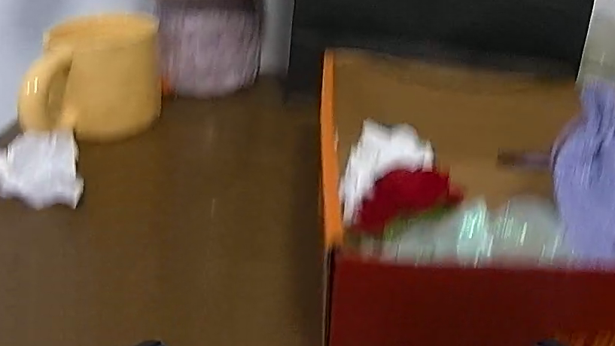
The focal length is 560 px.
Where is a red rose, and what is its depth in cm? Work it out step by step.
Location: (405, 193)
Endpoints: (356, 214), (448, 177)
Size in the image = sqrt((448 - 356)^2 + (214 - 177)^2) = 99 px
True size: about 5.2 cm
Distance = focal length * true size / size in the image = 560 * 5.2 / 99 = 29.4 cm
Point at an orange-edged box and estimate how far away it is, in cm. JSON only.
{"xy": [397, 322], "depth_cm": 19.7}
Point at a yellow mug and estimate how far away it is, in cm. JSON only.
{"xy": [95, 77], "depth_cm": 37.6}
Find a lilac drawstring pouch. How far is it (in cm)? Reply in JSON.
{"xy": [614, 179], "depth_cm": 29.9}
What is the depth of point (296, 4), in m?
0.447
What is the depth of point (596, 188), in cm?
30.2
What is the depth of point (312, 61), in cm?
46.9
